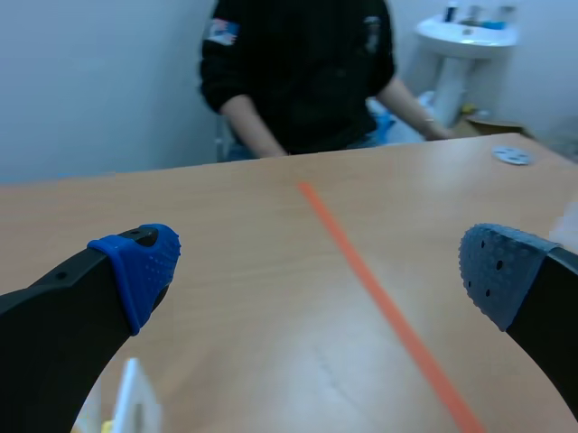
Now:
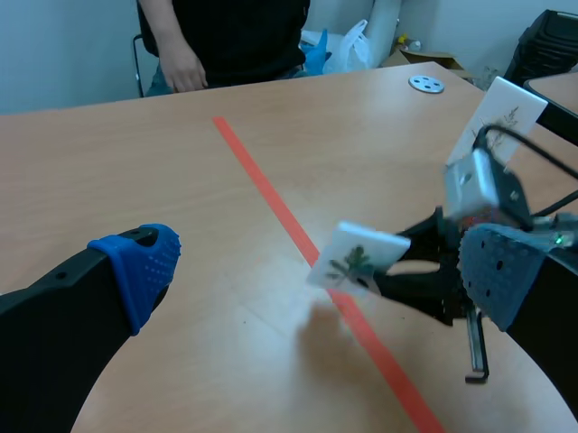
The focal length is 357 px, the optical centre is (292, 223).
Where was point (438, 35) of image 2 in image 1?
[505, 105]
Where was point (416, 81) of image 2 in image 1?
[500, 152]
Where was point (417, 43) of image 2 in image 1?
[484, 113]
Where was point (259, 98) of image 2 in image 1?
[341, 166]
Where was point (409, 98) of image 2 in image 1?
[494, 170]
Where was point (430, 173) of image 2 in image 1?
hidden
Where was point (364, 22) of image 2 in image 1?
[430, 93]
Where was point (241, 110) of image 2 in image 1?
[324, 177]
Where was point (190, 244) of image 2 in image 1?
[278, 313]
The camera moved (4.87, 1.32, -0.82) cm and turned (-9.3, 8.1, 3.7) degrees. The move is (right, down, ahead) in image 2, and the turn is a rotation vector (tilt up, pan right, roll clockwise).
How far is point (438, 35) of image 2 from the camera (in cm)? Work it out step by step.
In image 1: (505, 105)
Lens distortion: small
With the camera's turn undone = (505, 105) rotated by (9.3, -8.1, -3.7) degrees = (444, 35)
Disparity in x = 444 − 438 = 6 px, too small to triangulate
Estimated depth ≈ 250.7 cm
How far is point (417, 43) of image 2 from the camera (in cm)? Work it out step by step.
In image 1: (484, 113)
Lens distortion: small
With the camera's turn undone = (484, 113) rotated by (9.3, -8.1, -3.7) degrees = (424, 44)
Disparity in x = 424 − 417 = 7 px, too small to triangulate
Estimated depth ≈ 253.7 cm
